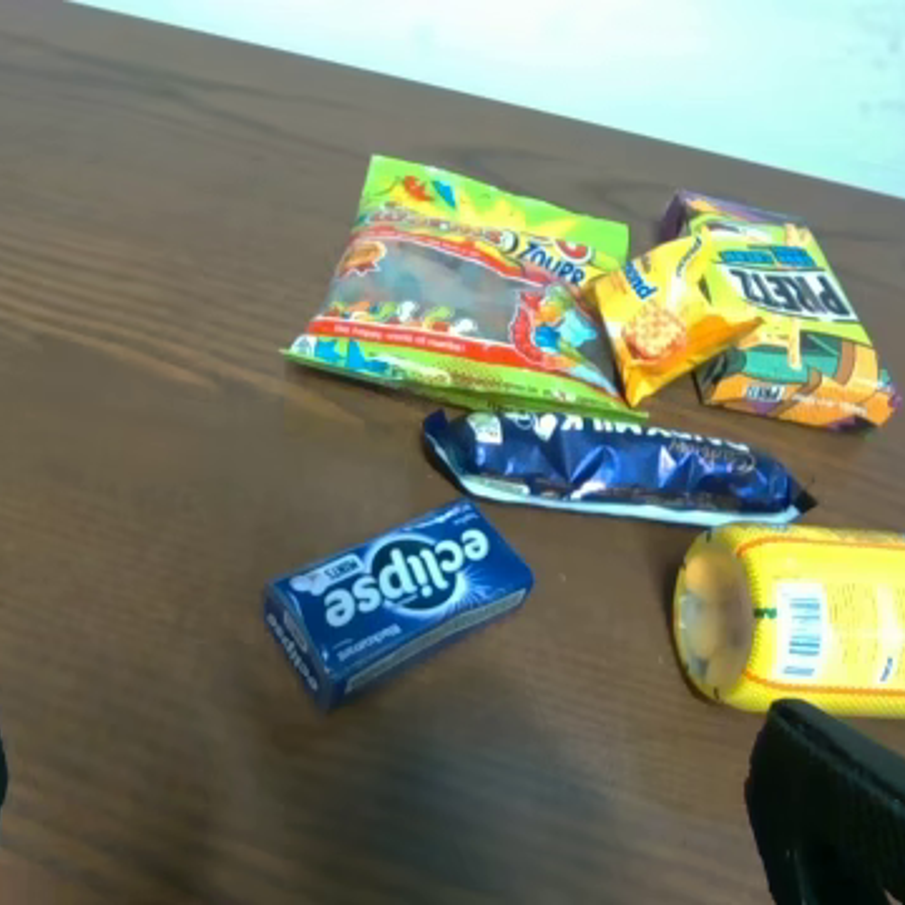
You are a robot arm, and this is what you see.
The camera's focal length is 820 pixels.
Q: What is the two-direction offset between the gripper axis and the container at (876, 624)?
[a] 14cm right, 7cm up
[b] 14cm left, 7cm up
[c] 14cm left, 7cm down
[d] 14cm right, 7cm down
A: d
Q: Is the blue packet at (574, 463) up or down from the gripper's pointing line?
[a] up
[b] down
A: b
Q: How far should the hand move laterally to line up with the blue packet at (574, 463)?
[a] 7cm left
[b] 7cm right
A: b
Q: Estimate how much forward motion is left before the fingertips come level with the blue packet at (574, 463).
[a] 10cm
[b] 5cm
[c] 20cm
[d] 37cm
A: c
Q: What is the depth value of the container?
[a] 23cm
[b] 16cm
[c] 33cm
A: a
